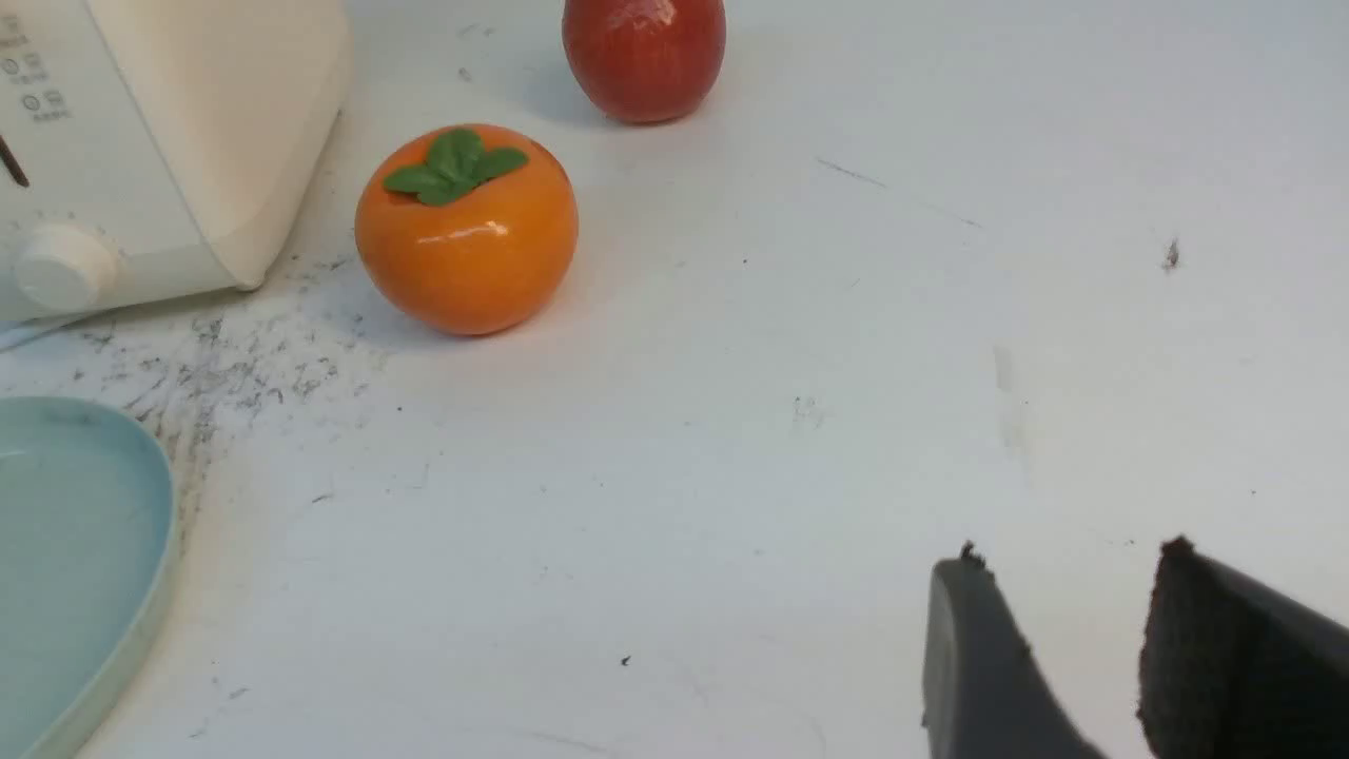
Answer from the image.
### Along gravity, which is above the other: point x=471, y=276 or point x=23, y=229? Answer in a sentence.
Point x=23, y=229 is higher.

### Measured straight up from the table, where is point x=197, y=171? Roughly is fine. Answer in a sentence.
Its height is 7 centimetres.

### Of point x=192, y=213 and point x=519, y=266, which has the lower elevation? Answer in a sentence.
Point x=519, y=266 is lower.

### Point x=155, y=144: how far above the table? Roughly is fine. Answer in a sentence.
Its height is 8 centimetres.

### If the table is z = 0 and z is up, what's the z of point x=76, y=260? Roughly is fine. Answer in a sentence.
Its height is 5 centimetres.

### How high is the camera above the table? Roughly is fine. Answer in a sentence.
It's 22 centimetres up.

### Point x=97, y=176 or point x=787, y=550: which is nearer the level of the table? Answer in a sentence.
Point x=787, y=550 is lower.

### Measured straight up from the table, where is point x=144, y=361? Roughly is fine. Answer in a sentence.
It's 0 centimetres up.

